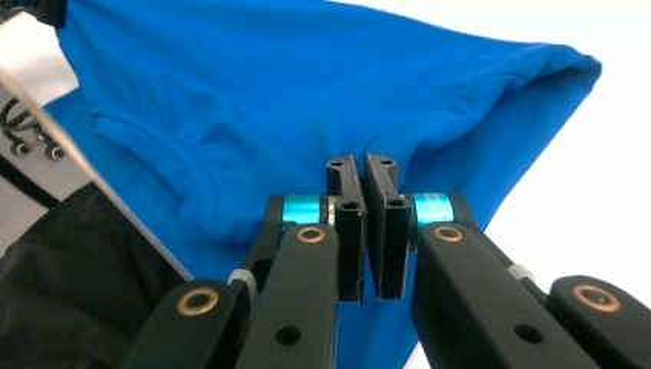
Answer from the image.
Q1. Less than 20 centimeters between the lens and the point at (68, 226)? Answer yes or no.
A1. no

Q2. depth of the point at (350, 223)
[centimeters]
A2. It's about 8.4 centimeters away.

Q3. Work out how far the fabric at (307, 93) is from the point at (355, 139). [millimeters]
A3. Around 42 millimeters.

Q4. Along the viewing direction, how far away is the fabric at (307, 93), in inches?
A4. It's roughly 7.8 inches from the lens.

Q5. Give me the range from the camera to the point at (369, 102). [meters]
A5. Roughly 0.194 meters.

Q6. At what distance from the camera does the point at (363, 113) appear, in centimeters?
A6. The camera is 19.2 centimeters from the point at (363, 113).

